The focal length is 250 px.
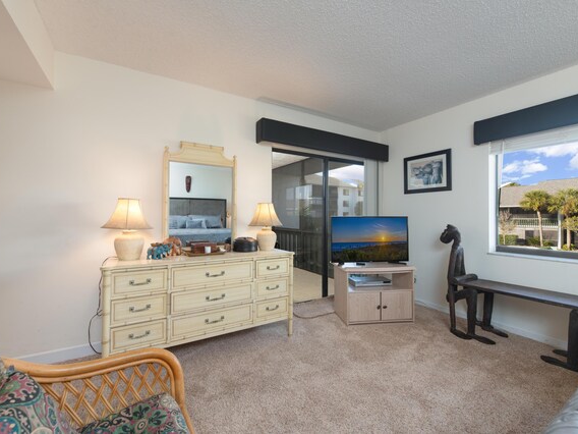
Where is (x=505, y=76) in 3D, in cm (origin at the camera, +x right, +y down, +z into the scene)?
(201, -130, 247)

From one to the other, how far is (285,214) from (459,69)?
229 centimetres

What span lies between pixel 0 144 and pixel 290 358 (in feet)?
9.00

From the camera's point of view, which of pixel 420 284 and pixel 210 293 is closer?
pixel 210 293

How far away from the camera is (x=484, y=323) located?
2.71 m

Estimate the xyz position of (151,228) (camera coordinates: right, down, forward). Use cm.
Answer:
(-119, 10, 214)

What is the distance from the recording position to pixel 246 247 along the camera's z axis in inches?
95.8

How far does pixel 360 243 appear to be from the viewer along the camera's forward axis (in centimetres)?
306

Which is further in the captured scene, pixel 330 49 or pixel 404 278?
pixel 404 278

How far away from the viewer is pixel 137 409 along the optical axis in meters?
0.98

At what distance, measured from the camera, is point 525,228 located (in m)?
2.73

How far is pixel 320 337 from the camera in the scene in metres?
2.43

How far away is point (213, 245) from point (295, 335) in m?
1.18

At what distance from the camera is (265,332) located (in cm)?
251

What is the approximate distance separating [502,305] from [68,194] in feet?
13.8

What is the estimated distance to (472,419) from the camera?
151 centimetres

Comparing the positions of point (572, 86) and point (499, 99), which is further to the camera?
point (499, 99)

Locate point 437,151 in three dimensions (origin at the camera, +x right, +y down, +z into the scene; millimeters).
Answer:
(1842, -821, 3274)

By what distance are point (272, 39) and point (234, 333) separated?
2.57 meters

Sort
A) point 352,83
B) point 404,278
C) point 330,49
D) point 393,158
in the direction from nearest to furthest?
point 330,49 < point 352,83 < point 404,278 < point 393,158

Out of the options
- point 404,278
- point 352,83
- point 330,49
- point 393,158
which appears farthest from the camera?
point 393,158

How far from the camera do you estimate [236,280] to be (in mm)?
2199

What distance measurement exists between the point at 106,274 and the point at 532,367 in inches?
127
